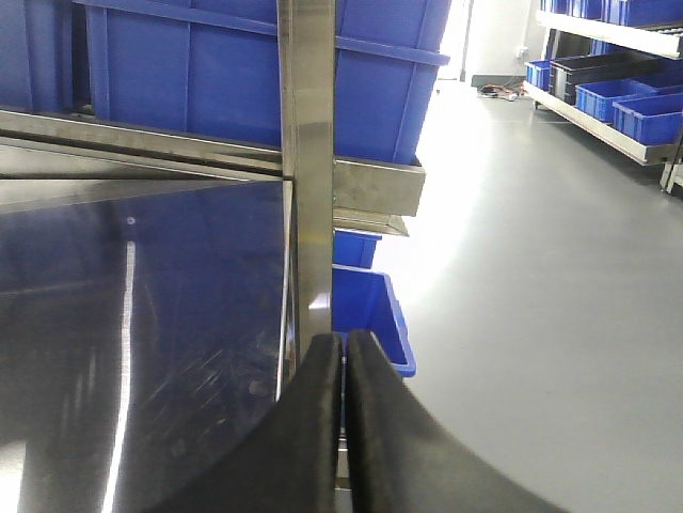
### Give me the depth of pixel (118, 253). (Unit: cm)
47.9 centimetres

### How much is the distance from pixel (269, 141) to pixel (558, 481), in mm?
1022 millimetres

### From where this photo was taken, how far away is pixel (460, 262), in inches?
84.7 inches

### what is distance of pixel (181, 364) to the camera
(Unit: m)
0.343 metres

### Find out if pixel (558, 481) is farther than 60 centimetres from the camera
yep

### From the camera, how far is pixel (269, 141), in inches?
29.3 inches

